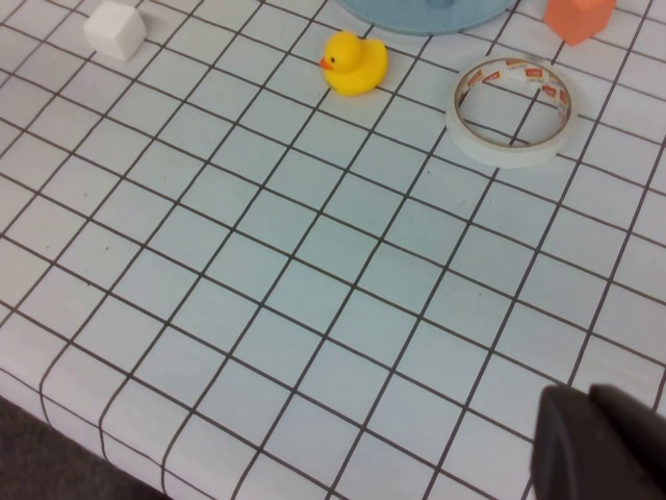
How much distance separates the camera from pixel (425, 325) (centimeters)?
40.7 cm
Find the distance between pixel (83, 382) and the camera. Report lengths in centimeters.
40.3 cm
Which has the lower depth value, pixel (181, 286) or pixel (53, 482)?
pixel (181, 286)
